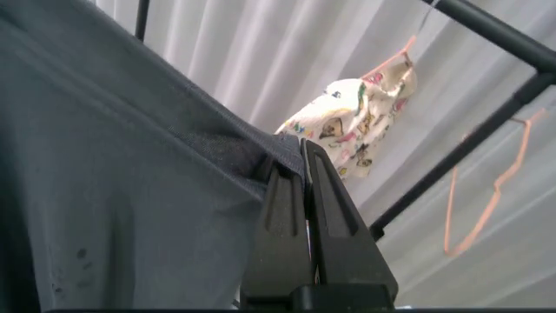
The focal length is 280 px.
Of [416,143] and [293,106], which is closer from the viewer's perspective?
[416,143]

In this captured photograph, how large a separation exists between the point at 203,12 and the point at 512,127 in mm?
1297

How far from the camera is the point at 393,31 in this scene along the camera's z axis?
95.7 centimetres

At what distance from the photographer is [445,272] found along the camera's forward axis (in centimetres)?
114.6

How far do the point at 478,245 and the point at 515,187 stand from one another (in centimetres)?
25.7

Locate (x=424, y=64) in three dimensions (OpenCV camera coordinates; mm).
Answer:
(501, -307, 941)

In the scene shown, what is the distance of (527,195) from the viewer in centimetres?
91.4

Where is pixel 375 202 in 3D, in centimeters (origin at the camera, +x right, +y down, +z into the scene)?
(42.6, 19.8, 119.6)

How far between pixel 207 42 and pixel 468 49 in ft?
3.507

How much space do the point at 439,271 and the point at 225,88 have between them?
4.170 feet

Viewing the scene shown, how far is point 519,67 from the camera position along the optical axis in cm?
78.9

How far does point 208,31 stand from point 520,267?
1.587 metres

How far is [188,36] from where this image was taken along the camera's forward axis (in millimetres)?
1390

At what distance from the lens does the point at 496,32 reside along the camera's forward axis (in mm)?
411

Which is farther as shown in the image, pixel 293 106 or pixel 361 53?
pixel 293 106

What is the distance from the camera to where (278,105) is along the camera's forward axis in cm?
129.3

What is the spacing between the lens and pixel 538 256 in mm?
956

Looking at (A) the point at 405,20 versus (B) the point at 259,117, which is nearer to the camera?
(A) the point at 405,20

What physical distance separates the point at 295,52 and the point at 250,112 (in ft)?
1.220

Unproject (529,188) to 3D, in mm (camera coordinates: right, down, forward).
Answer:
(832, 107, 907)

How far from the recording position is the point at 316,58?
3.699 feet
